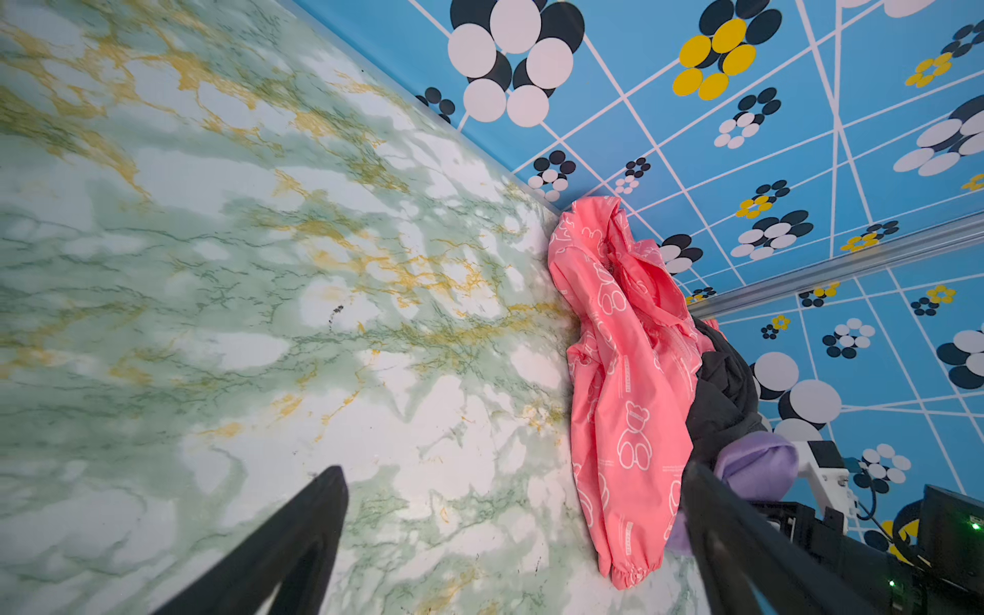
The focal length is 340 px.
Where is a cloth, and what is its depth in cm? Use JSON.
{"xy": [633, 360], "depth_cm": 41.3}
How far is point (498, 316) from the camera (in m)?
0.396
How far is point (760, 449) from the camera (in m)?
0.398
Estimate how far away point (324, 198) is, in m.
0.292
